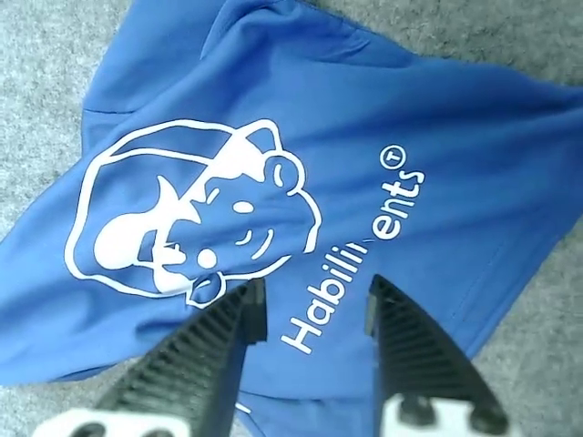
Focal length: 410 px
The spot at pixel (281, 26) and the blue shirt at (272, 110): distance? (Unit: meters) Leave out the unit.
0.039
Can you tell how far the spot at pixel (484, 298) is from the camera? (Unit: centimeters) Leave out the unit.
22.0
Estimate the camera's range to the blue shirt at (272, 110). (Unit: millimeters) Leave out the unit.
211
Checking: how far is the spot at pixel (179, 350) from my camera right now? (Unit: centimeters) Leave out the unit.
9.6
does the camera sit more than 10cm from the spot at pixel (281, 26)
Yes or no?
Yes
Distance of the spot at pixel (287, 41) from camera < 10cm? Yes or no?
No
